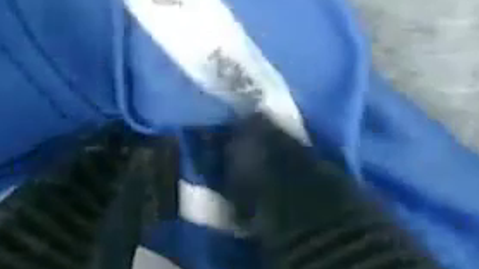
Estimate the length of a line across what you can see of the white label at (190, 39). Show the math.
True size ≈ 1.2 cm
Endpoints: (169, 58), (228, 7)
Size in pixels = √((228 − 169)² + (58 − 7)²) = 78 px
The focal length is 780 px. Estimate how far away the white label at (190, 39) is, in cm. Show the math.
Distance = focal length × true size / size in pixels = 780 × 1.2 / 78 = 12.0 cm
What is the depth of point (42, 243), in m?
0.098
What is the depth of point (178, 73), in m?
0.116
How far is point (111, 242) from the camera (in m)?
0.105
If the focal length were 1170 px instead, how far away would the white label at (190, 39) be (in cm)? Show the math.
Distance = focal length × true size / size in pixels = 1170 × 1.2 / 78 = 18.0 cm
